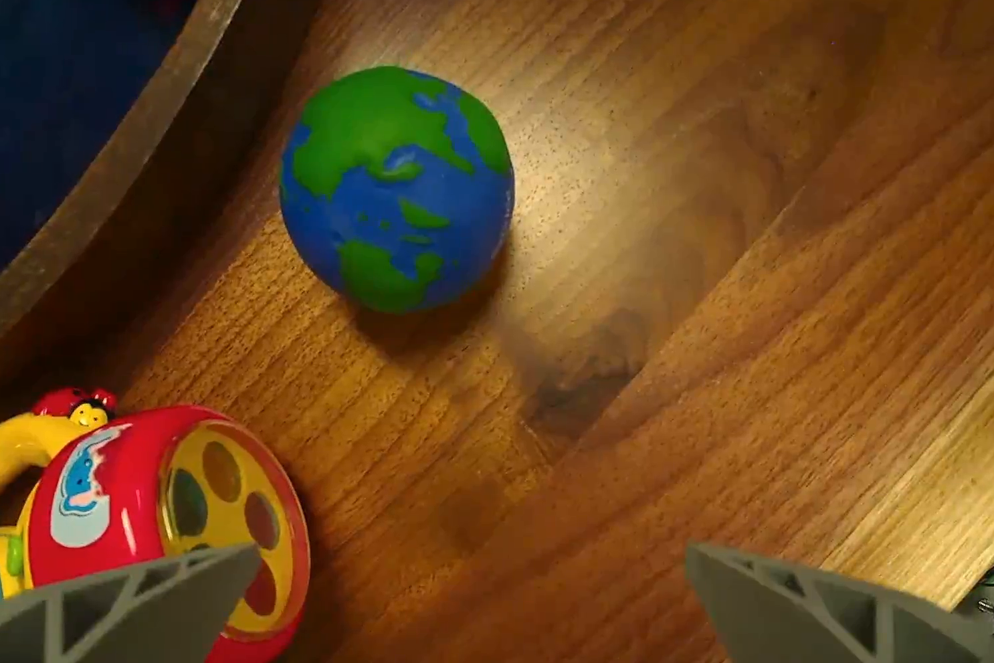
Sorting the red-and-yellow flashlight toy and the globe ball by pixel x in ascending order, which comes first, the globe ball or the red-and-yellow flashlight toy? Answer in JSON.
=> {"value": "the red-and-yellow flashlight toy"}
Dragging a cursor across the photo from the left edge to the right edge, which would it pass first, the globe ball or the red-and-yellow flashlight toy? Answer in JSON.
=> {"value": "the red-and-yellow flashlight toy"}
